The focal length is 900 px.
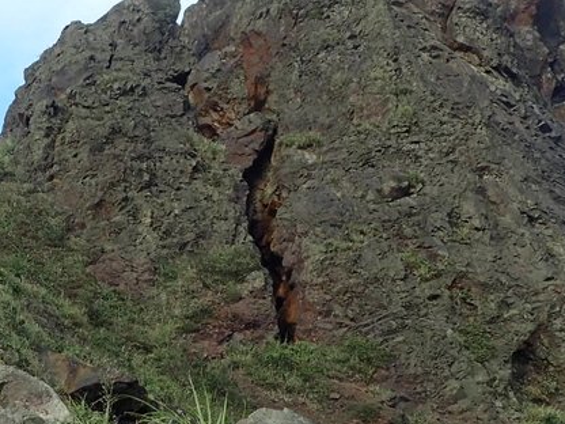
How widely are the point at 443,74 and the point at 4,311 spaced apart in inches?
430

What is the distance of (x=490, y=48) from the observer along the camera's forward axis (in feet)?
67.4

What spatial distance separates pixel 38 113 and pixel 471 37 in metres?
9.53

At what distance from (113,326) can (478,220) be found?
7141 millimetres

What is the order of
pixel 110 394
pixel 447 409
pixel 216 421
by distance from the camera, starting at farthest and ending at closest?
pixel 447 409 > pixel 110 394 > pixel 216 421

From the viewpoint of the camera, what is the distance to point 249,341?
52.7 ft

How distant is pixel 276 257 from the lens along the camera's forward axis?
716 inches

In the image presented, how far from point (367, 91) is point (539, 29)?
6852 mm

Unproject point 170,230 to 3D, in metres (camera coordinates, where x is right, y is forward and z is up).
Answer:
(-2.25, 17.94, -0.37)

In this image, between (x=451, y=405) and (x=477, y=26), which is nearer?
(x=451, y=405)

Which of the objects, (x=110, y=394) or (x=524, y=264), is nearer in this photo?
(x=110, y=394)

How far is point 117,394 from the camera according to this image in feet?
30.7

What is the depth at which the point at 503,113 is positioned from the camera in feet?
63.2

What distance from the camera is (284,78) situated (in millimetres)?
20136

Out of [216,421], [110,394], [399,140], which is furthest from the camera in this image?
[399,140]

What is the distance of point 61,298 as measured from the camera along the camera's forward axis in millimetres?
15477

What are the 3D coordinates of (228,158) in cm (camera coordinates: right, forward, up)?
(-116, 1935, 112)

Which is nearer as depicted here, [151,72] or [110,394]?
[110,394]

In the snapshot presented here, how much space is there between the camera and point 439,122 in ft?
61.6

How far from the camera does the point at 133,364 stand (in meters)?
14.1

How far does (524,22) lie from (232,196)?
925 cm

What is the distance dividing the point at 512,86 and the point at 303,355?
8151 mm

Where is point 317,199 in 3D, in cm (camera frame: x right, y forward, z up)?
(65, 1818, 23)
